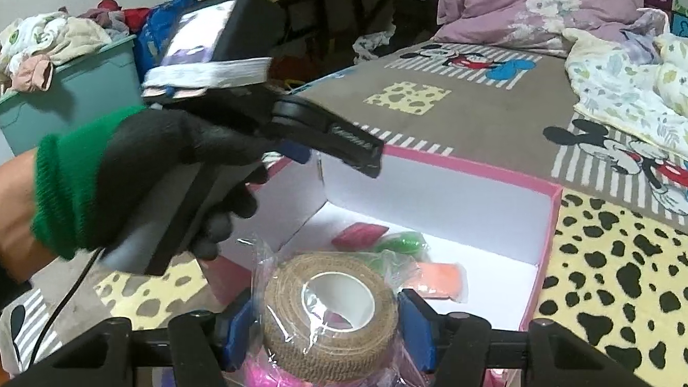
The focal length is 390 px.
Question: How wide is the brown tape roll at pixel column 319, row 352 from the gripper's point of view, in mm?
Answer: 45 millimetres.

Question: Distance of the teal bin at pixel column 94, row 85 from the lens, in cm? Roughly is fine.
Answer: 91 centimetres.

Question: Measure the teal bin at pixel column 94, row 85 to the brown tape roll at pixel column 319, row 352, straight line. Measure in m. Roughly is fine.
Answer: 1.11 metres.

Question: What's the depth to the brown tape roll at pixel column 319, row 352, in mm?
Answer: 115 millimetres.

